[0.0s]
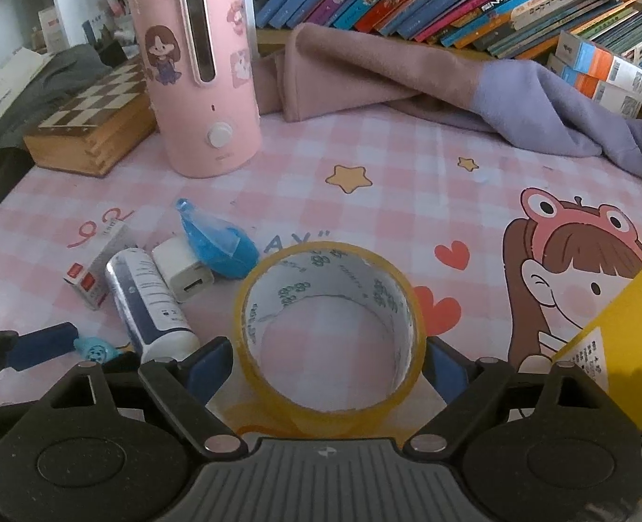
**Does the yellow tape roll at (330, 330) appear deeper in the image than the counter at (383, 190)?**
no

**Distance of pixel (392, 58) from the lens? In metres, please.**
The depth is 0.294m.

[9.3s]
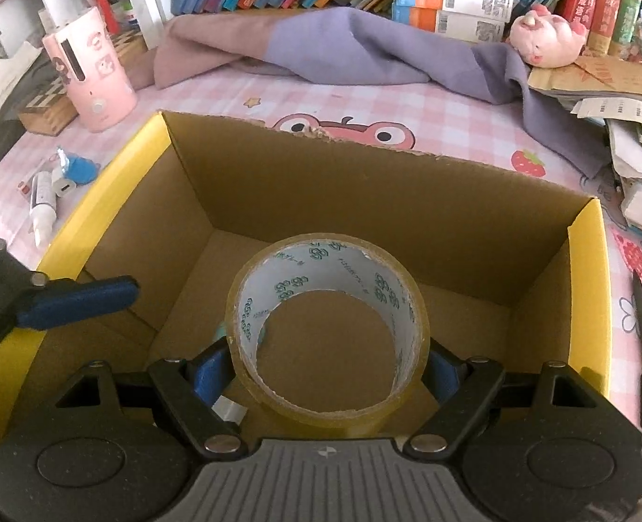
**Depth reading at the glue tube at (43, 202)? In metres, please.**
Its depth is about 0.286m.

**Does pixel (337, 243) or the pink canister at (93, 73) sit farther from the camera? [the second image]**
Farther: the pink canister at (93, 73)

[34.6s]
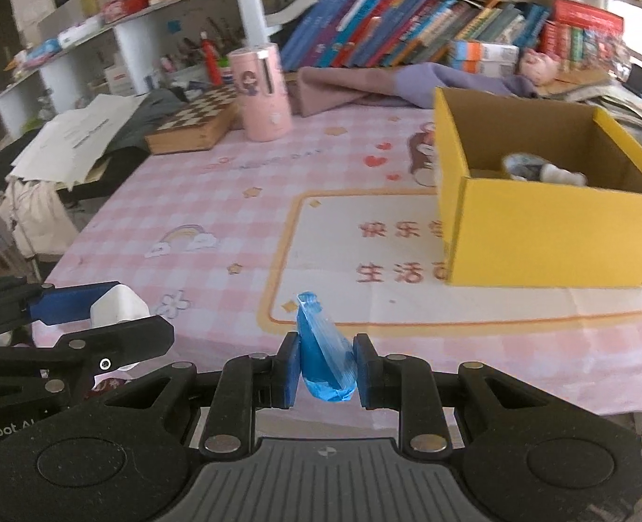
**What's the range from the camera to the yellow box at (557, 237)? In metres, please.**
It's about 0.242m away.

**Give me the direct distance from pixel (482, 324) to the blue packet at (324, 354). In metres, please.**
0.202m

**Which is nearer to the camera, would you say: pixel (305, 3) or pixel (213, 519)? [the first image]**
Pixel (213, 519) is closer to the camera.

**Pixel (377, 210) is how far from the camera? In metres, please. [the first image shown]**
Roughly 0.246m from the viewpoint.

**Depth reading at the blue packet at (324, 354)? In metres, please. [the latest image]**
Somewhere near 0.131m.

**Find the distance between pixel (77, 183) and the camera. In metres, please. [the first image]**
Somewhere near 0.281m.

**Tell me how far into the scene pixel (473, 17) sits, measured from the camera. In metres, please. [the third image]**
Around 0.571m.

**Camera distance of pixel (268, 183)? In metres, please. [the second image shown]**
I'd say 0.197m.

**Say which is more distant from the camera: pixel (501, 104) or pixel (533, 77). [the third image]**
Looks like pixel (533, 77).

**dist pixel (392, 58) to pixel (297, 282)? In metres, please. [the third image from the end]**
It's about 0.257m.

